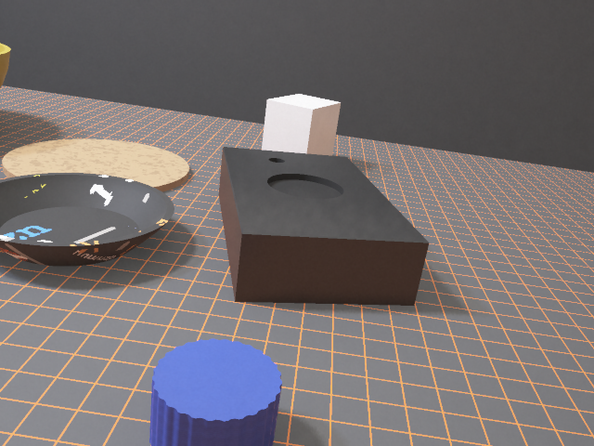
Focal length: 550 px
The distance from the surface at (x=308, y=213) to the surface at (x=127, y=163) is 15 cm.
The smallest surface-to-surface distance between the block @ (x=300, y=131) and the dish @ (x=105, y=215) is 12 cm.
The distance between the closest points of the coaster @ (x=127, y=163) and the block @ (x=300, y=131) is 5 cm.
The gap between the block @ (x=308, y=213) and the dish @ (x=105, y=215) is 2 cm.
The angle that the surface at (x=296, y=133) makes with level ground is 90 deg.
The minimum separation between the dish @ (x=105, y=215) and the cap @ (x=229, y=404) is 7 cm.
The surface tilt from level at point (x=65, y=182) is 50 deg.
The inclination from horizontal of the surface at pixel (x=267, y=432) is 89 deg.
